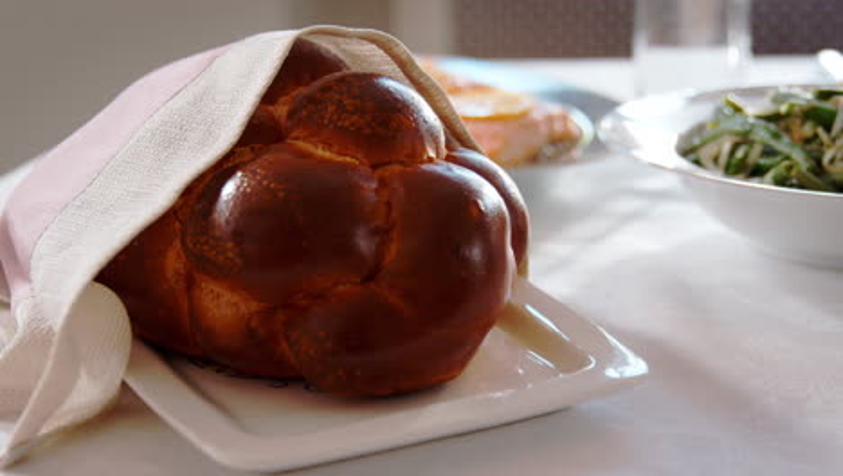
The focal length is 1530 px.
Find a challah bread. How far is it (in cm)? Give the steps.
Location: (330, 242)
Opposite edges: (103, 282), (521, 202)
Size in the image = sqrt((521 - 103)^2 + (282 - 202)^2) = 426 px
Real size: about 19.3 cm
Depth = focal length * real size / size in the image = 1530 * 19.3 / 426 = 69.3 cm
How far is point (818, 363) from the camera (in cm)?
77.3
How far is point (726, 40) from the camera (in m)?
1.46
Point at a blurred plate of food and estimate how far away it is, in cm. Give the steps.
Location: (519, 110)
Opposite edges: (420, 62), (591, 139)
Size in the image = sqrt((591 - 420)^2 + (139 - 62)^2) = 188 px
Real size: about 13.5 cm
Depth = focal length * real size / size in the image = 1530 * 13.5 / 188 = 109.9 cm
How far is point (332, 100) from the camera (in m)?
0.72
